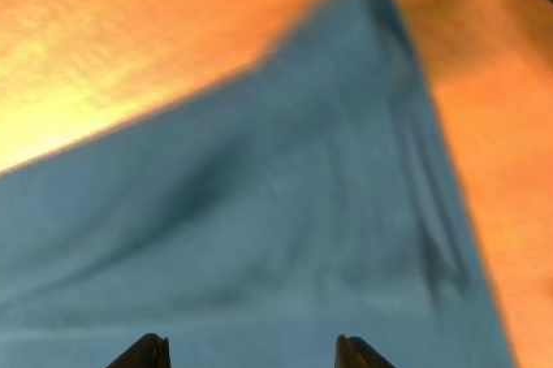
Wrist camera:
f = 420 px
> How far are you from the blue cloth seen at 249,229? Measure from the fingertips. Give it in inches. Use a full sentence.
Right now, the blue cloth seen at 249,229 is 5.3 in from the gripper tips.
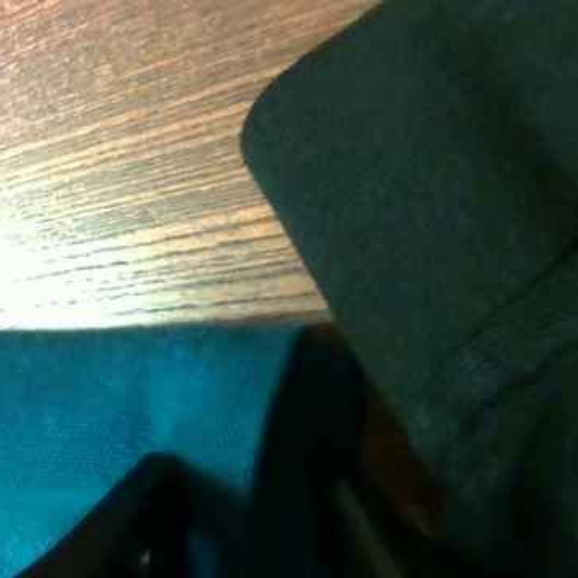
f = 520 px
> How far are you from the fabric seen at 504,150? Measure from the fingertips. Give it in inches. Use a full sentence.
Right now, the fabric seen at 504,150 is 2.8 in from the gripper tips.
